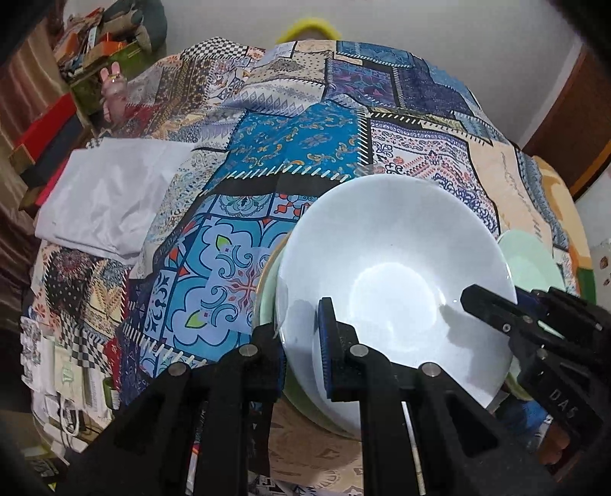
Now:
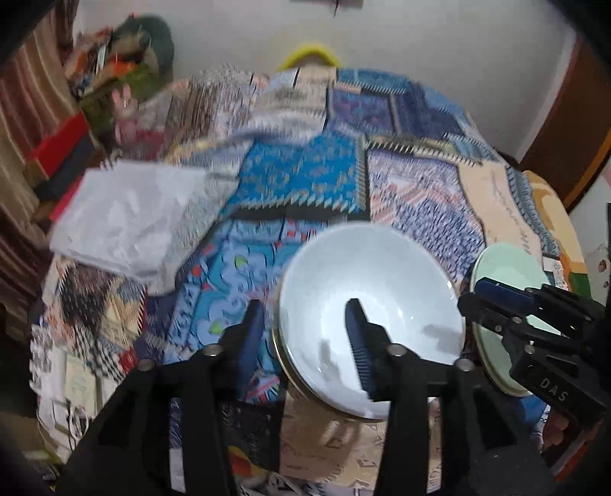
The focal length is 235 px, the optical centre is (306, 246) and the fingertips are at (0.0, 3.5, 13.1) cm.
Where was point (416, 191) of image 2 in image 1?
[424, 166]
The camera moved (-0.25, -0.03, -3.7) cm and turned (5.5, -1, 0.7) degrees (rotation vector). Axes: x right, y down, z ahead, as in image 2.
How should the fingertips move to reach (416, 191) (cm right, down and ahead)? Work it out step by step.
Match in image 1: (424, 166)
Lens distortion: too large to triangulate
Estimated depth ≈ 30.9 cm
Right of the camera ≈ 16.0 cm
Down from the camera ≈ -8.0 cm
From the fingertips = (right, down, depth) - fingertips = (16.0, -8.0, 30.9) - (0.0, 3.5, 13.1) = (16.0, -11.5, 17.8) cm
Between the fingers? no
